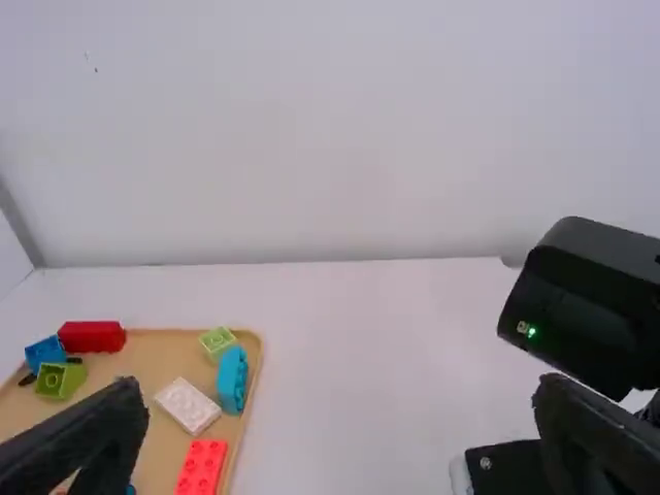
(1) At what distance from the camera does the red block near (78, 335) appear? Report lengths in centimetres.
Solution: 45.3 centimetres.
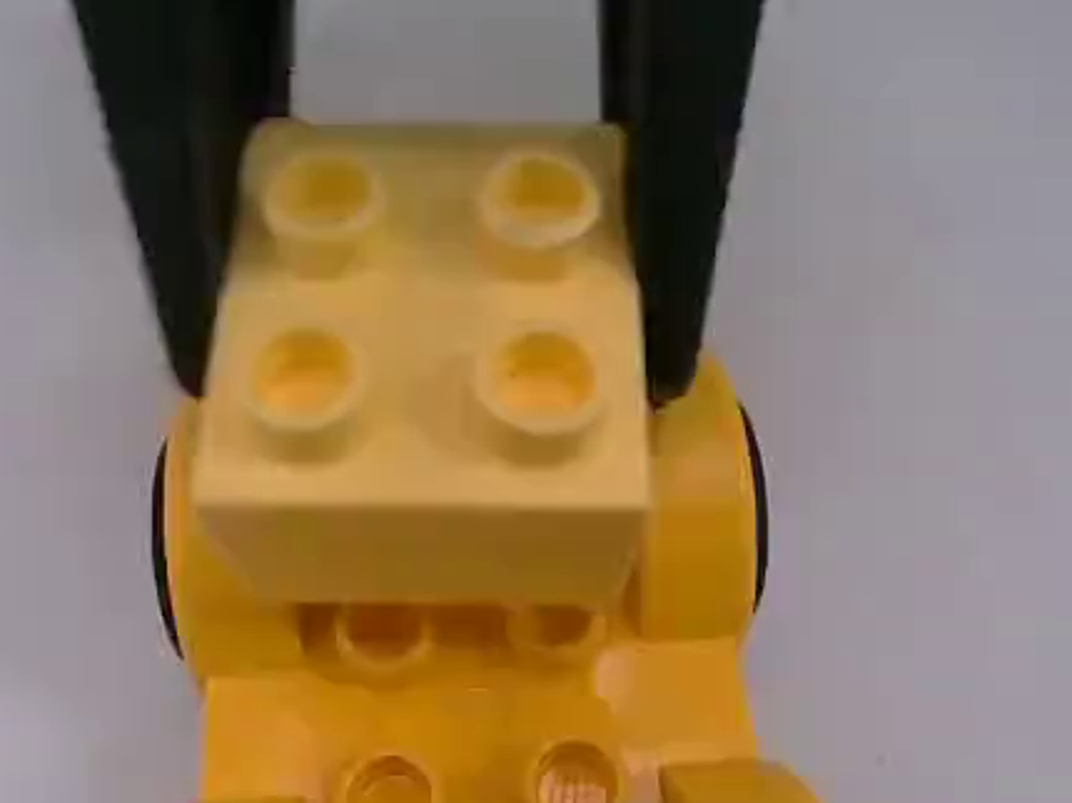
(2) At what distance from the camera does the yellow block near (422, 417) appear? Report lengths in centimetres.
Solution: 7.1 centimetres.
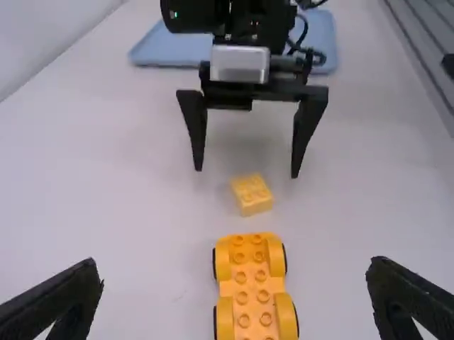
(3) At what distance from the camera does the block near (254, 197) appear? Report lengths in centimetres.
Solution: 28.1 centimetres.
